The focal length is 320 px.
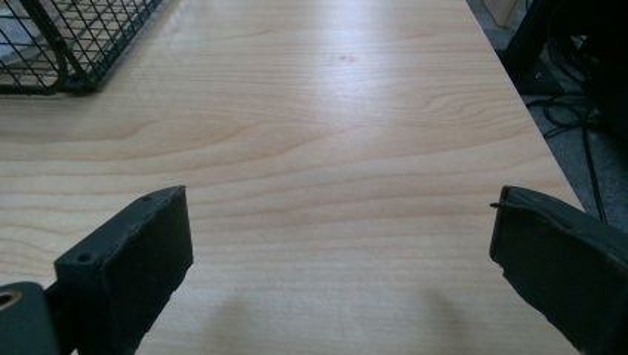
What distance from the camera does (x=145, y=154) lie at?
0.155 meters

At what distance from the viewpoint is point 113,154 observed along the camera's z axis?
15.5 cm

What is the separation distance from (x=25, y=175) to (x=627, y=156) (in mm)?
1454

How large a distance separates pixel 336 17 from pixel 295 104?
0.104m

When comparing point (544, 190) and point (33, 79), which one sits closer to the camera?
point (544, 190)

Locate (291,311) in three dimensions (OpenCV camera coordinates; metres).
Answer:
(-0.008, 0.046, 0.109)

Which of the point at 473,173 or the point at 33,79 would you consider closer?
the point at 473,173

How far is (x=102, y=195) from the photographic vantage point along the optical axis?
0.458 ft

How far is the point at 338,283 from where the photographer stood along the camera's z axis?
0.115 m

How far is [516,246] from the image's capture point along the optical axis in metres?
0.079

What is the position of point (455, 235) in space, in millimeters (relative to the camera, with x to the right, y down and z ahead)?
(56, 23, 126)

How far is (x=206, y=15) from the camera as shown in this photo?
24.3cm

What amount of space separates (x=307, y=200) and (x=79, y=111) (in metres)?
0.139

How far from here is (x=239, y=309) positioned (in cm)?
10.9

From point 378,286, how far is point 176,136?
11.9 cm

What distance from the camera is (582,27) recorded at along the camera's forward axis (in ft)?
3.685

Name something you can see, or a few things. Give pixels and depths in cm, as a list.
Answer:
- basket (65, 45): 15.7 cm

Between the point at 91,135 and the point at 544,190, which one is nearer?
the point at 544,190
